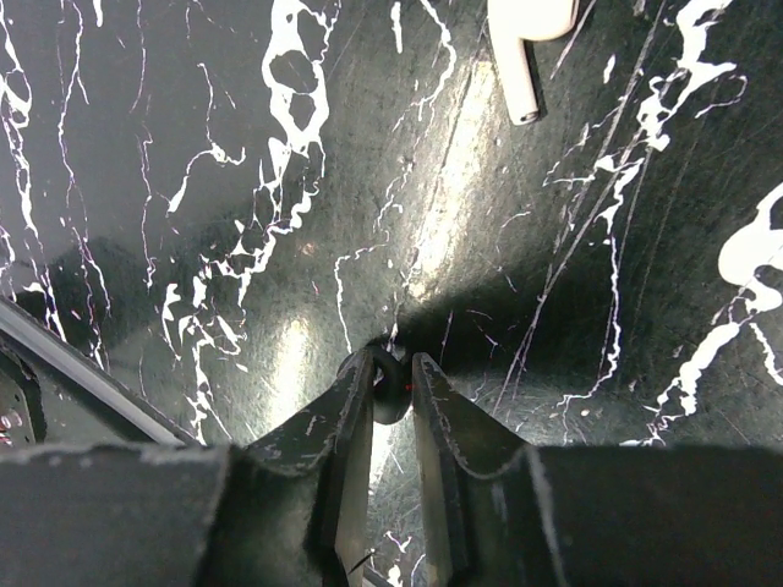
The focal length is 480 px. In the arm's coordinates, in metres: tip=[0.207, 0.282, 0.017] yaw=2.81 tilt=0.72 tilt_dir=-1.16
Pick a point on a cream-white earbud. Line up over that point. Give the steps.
Cream-white earbud: pixel (529, 17)
Going straight down, the gripper lands at: (394, 357)
Error right in the picture ≈ 0.038 m
Error up in the picture ≈ 0.090 m
Picture right, in the arm's axes = (cos(yaw), sin(yaw)) = (cos(2.81), sin(2.81)) = (-0.946, 0.326)
Picture up, in the arm's axes = (-sin(yaw), cos(yaw)) = (-0.326, -0.946)
Move = error right * picture right + error up * picture up = 0.038 * (-0.946, 0.326) + 0.090 * (-0.326, -0.946) = (-0.065, -0.073) m
New position = tip + move = (0.207, 0.282) + (-0.065, -0.073) = (0.142, 0.209) m
Distance to move = sqrt((-0.065)^2 + (-0.073)^2) = 0.098 m
Lined up before moving (within 0.02 m)? 0.098 >= 0.02, so no
